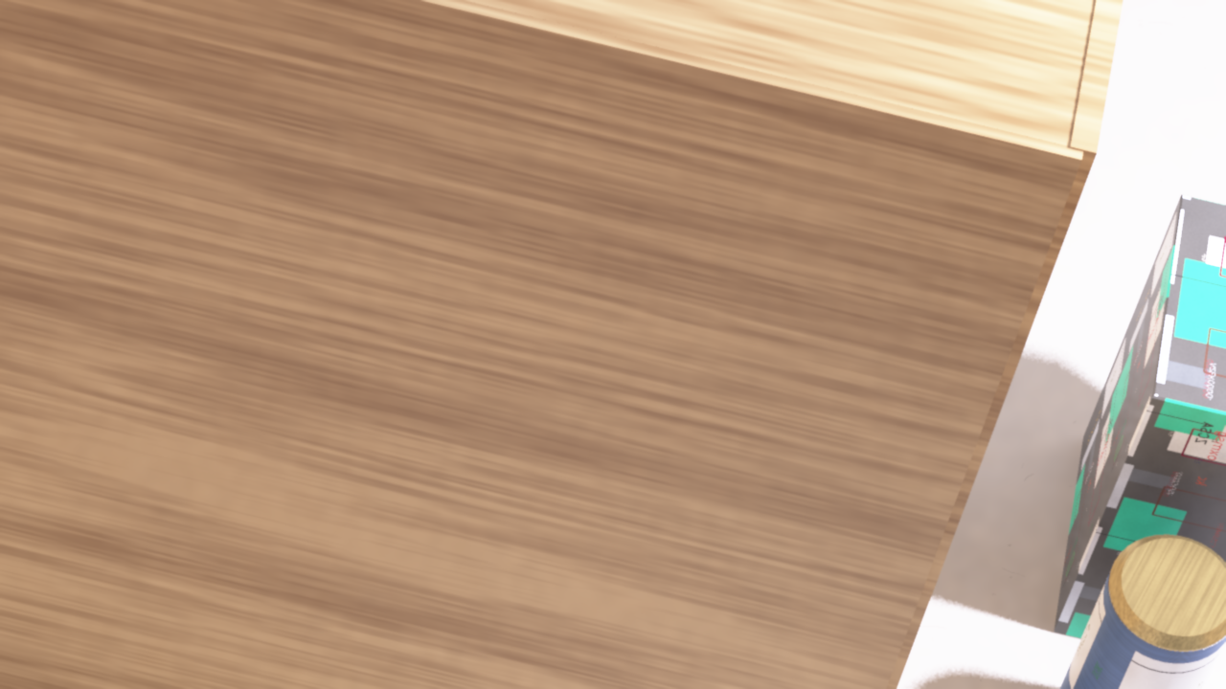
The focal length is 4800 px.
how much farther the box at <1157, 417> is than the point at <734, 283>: 0.32 m
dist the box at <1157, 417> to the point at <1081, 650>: 0.11 m
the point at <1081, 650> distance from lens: 1.93 m
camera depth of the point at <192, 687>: 1.84 m
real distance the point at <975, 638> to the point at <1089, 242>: 0.22 m
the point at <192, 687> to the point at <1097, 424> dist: 0.43 m
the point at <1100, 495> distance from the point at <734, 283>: 0.45 m
